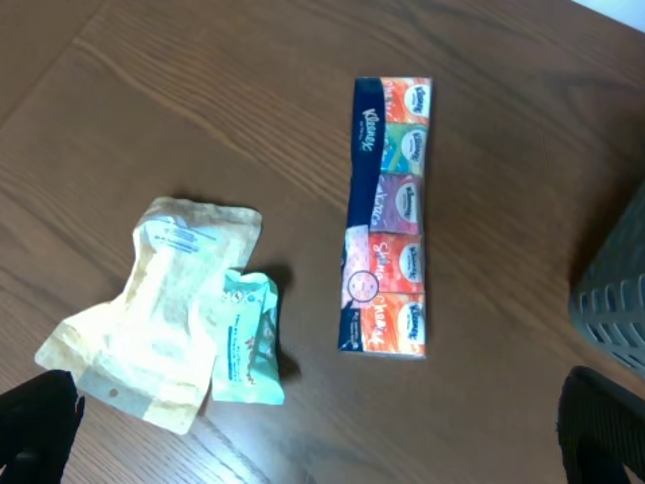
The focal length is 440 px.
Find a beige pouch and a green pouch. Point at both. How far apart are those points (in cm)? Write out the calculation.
Beige pouch: at (133, 347), depth: about 41.8 cm
Green pouch: at (246, 382), depth: about 39.2 cm
Difference in the image plane: about 11.3 cm
Depth difference = 41.8 - 39.2 = 2.6 cm
Straight-line distance = sqrt(difference in the image plane^2 + depth difference^2) = sqrt(11.3^2 + 2.6^2) = 11.6 cm
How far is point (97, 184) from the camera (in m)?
0.497
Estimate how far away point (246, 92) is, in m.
0.505
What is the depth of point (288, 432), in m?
0.419
